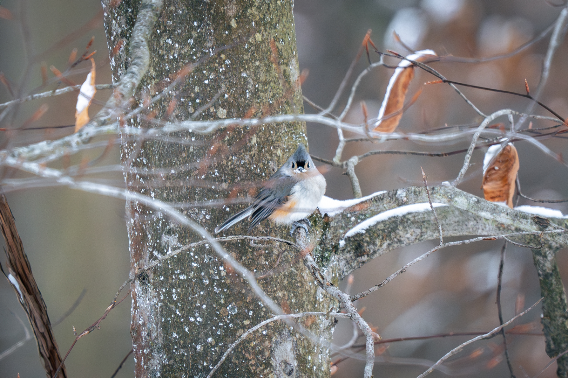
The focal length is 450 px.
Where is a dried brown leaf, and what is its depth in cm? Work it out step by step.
Position in the image: (85, 98)
Endpoints: (76, 132), (94, 60)
Size in the image = √((94 - 76)² + (132 - 60)²) = 74 px
Physical size ≈ 7.0 cm
Distance = focal length × physical size / size in the image = 450 × 7.0 / 74 = 42.6 cm
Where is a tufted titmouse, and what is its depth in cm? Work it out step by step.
Position in the image: (285, 194)
Endpoints: (215, 232), (318, 171)
Size in the image = √((318 - 215)² + (232 - 171)²) = 120 px
Physical size ≈ 12.6 cm
Distance = focal length × physical size / size in the image = 450 × 12.6 / 120 = 47.2 cm
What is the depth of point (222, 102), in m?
0.435
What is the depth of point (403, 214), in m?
0.495
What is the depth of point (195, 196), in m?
0.436
